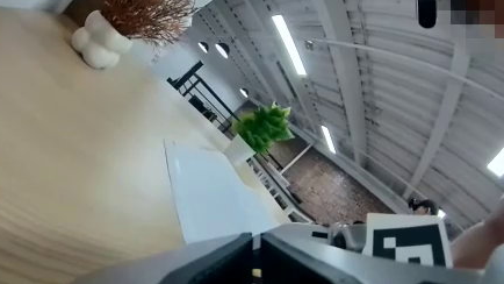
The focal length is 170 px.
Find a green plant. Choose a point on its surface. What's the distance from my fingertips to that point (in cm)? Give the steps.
Where the fingertips would meet: at (273, 228), depth ≈ 11.0 cm
Green plant: at (264, 126), depth ≈ 64.1 cm
Forward = object depth − fingertip depth = 64.1 − 11.0 = 53.1 cm
Right of the fingertips ≈ 0.1 cm
Down from the fingertips ≈ -13.1 cm
Total distance = √(forward² + right² + down²) = √(53.1² + 0.1² + (-13.1)²) = 54.7 cm
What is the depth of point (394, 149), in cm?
319.4
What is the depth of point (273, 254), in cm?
8.8
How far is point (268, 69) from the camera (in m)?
5.052
